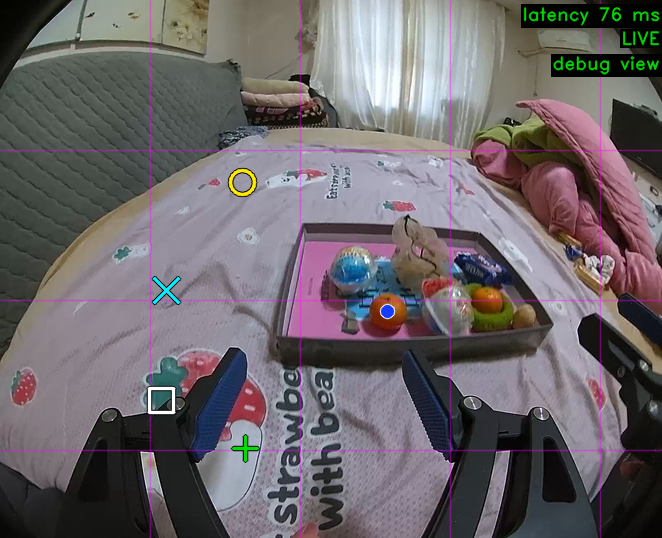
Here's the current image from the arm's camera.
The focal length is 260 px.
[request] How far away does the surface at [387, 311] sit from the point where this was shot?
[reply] 24.0 centimeters
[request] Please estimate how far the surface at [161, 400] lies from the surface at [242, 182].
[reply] 53.9 centimeters
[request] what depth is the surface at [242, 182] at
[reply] 57.6 centimeters
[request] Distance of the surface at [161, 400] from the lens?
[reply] 17.7 centimeters
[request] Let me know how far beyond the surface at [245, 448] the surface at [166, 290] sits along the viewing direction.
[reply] 13.0 centimeters
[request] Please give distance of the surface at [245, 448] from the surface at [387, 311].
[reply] 17.5 centimeters
